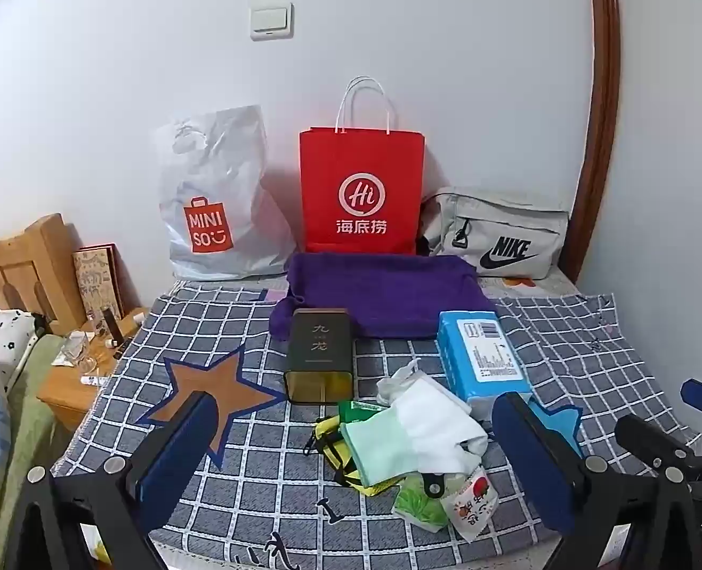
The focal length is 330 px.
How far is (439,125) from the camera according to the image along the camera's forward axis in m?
0.64

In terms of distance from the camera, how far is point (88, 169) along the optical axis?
2.013ft

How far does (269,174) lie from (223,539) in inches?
26.33

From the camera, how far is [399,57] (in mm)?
559

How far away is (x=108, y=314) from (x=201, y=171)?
45.7cm

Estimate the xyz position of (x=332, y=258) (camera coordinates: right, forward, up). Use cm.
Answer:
(-3.5, 63.9, 5.1)

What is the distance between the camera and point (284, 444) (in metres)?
0.33

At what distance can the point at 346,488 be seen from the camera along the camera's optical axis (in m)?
0.29

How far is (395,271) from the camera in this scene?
647mm

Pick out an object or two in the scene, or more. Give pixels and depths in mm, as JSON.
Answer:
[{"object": "bed", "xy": [548, 325], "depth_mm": 531}, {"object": "purple cloth", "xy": [388, 293], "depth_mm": 593}, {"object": "dark tin", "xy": [319, 357], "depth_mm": 371}]

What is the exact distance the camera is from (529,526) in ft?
0.76

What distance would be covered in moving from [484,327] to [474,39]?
61.5 cm

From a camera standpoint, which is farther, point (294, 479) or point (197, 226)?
point (197, 226)

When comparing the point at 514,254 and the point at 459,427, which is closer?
the point at 459,427

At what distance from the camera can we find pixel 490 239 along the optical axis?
0.62 metres

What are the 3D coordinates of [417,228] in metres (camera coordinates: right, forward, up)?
(0.131, 0.637, 0.112)

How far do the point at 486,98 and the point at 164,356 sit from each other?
804 millimetres

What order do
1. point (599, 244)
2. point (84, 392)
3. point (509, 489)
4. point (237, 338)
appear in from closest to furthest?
point (509, 489)
point (237, 338)
point (84, 392)
point (599, 244)
